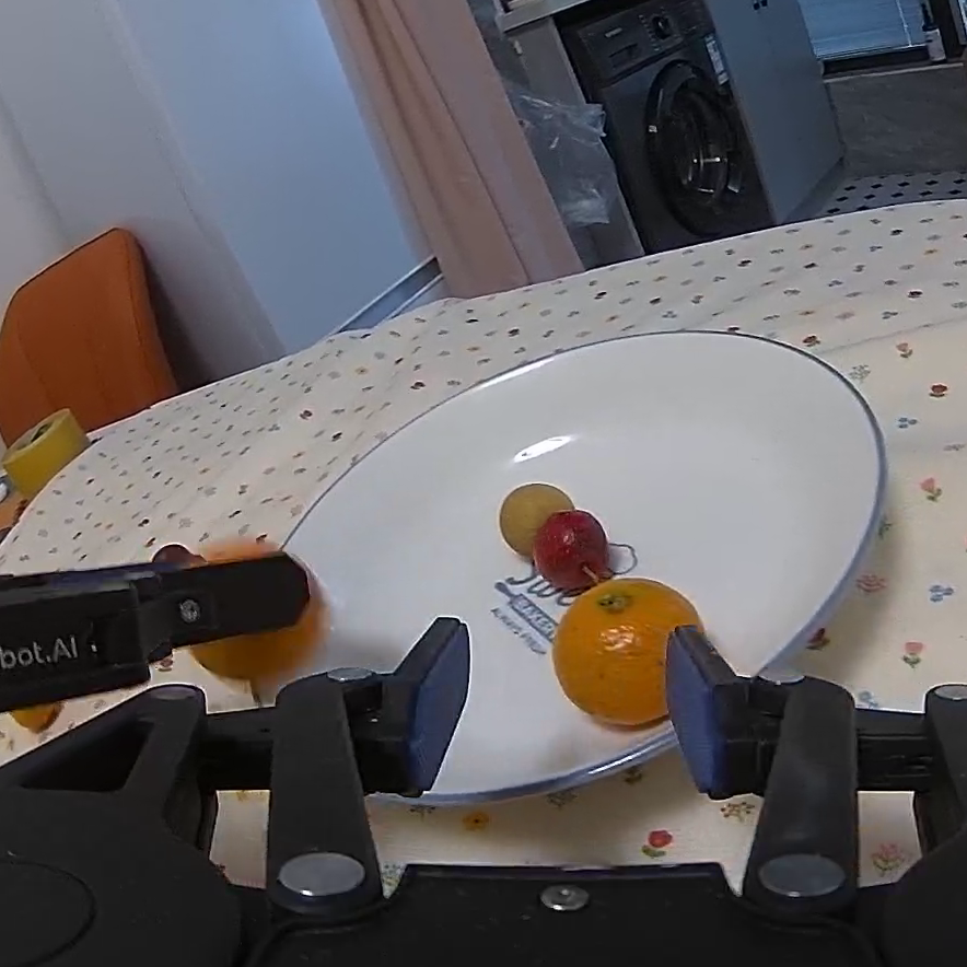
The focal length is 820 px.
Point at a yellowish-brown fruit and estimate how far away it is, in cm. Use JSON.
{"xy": [531, 504], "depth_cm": 27.2}
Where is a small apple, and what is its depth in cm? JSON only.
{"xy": [568, 544], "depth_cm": 25.0}
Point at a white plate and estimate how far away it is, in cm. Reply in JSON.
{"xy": [732, 459], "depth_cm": 27.5}
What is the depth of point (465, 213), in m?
1.29
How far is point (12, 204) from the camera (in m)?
1.20
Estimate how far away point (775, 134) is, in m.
2.18
